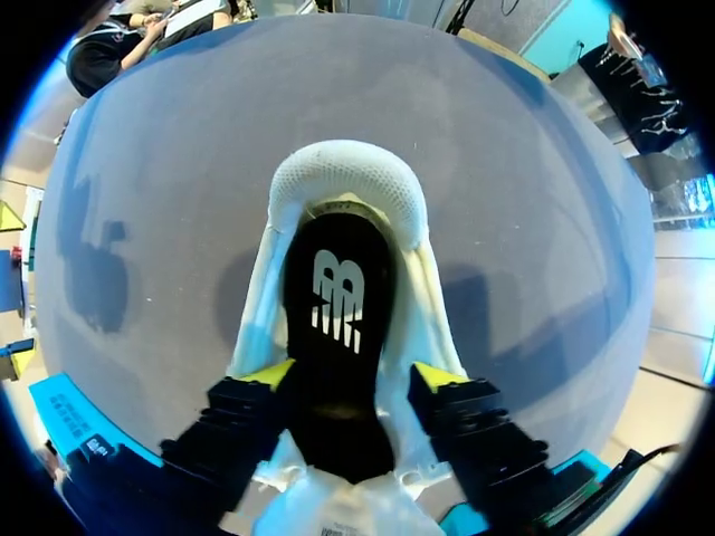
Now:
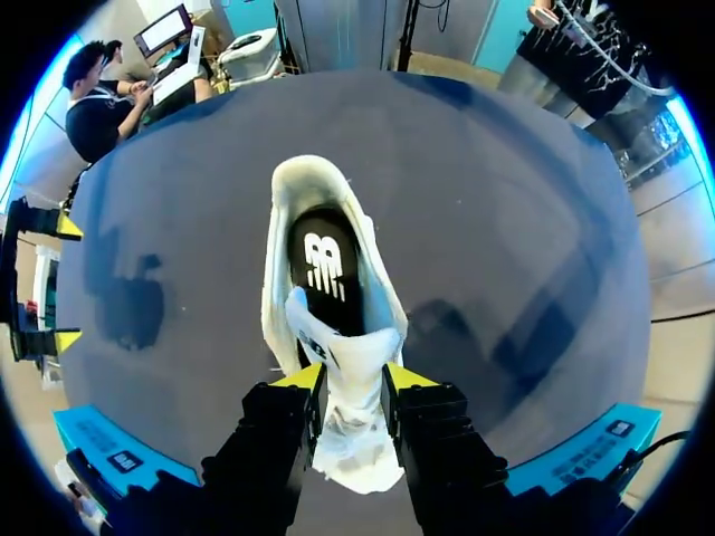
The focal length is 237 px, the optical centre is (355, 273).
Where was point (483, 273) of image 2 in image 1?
[518, 315]
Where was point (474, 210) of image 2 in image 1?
[527, 237]
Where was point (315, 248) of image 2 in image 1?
[329, 273]
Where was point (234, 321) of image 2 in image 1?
[210, 326]
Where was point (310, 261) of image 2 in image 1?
[317, 291]
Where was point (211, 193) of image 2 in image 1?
[197, 149]
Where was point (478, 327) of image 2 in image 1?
[496, 375]
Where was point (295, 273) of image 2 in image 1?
[292, 304]
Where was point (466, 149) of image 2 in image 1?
[530, 157]
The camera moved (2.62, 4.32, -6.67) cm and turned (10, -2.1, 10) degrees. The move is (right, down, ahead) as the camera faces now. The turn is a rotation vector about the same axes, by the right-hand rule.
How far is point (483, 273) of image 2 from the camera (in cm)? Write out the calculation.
Same point in image 1: (518, 315)
Lens distortion: too large to triangulate
Estimated depth: about 23.5 cm
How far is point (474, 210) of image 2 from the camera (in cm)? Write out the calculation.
Same point in image 1: (527, 237)
Lens distortion: too large to triangulate
Estimated depth: about 24.9 cm
